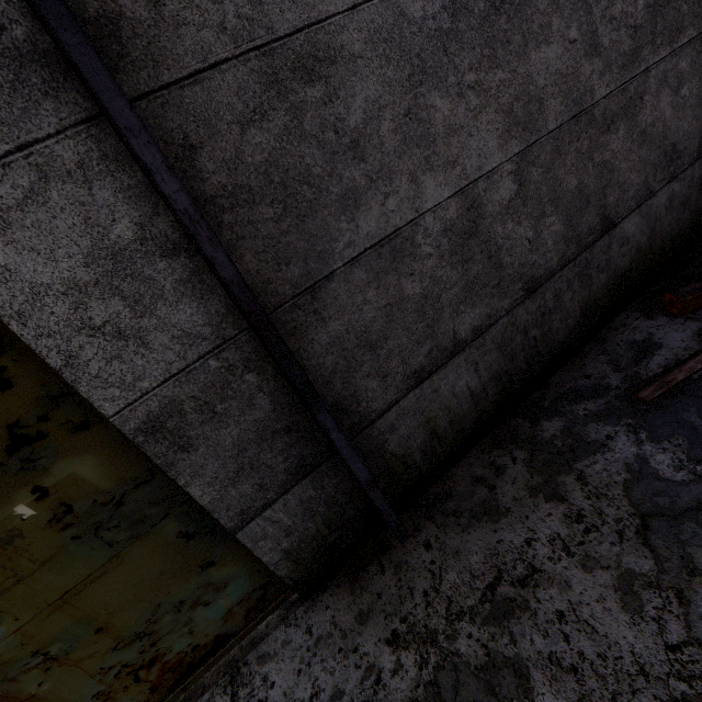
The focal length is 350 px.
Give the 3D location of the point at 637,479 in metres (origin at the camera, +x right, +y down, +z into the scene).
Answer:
(2.39, 1.07, 2.92)

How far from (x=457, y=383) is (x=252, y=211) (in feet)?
7.95

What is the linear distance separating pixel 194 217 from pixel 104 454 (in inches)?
68.2

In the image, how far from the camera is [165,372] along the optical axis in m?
2.23

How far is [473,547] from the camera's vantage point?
3.06 metres

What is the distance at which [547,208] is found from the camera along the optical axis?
3416 millimetres

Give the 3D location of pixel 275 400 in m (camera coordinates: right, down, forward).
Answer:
(-0.56, 0.37, 2.63)

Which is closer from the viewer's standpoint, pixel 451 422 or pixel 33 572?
pixel 33 572

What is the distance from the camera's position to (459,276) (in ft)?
10.3

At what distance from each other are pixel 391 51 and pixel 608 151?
268 centimetres

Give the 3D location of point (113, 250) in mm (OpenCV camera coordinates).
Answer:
(-1318, -557, 1948)

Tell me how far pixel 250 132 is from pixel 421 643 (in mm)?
3761

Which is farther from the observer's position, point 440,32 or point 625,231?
point 625,231

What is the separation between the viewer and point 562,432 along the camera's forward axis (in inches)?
140

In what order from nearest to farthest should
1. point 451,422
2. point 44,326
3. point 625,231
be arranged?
1. point 44,326
2. point 451,422
3. point 625,231

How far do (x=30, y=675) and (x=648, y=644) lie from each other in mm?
4226

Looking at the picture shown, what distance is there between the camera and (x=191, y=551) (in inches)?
113

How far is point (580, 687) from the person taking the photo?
2.15 meters

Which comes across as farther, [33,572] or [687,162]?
[687,162]

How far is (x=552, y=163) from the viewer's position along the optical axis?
3.29 m

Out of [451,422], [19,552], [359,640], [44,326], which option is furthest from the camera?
[451,422]

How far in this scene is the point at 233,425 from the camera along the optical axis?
2.53 metres

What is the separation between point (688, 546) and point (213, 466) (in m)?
3.40
